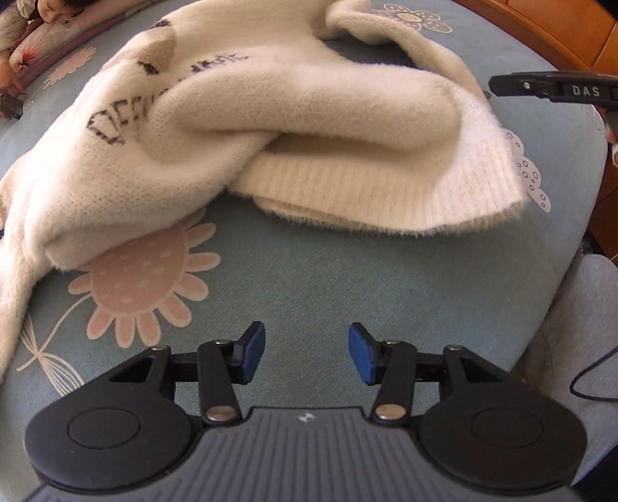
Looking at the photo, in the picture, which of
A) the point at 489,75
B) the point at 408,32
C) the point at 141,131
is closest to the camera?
the point at 141,131

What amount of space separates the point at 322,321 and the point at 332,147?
132mm

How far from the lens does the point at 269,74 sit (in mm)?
176

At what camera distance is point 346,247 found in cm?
20.0

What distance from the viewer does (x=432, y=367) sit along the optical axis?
0.289 feet

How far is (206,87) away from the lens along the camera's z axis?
0.16m

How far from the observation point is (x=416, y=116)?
0.627ft

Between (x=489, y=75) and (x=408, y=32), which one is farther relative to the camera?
(x=489, y=75)

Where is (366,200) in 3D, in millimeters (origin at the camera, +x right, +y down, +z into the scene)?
(42, -43, 198)

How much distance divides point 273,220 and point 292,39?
0.21m

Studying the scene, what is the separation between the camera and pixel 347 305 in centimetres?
18.4

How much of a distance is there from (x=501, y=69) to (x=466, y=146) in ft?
1.03

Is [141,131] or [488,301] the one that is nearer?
[141,131]

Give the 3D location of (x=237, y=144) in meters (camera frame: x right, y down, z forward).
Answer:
(-0.048, -0.081, 0.185)

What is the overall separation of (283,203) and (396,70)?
0.18 metres

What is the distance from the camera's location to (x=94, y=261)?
0.635 ft

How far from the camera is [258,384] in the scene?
6.59 inches

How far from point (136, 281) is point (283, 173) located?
0.14 meters

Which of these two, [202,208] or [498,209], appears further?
[202,208]

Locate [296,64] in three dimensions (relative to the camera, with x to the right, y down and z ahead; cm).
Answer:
(-0.9, -16.2, 19.8)

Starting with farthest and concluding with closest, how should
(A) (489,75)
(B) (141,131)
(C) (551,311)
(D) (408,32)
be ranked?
(A) (489,75) > (D) (408,32) > (C) (551,311) > (B) (141,131)

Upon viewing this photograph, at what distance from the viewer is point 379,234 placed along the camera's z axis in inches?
8.04

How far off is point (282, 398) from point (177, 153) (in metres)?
0.17
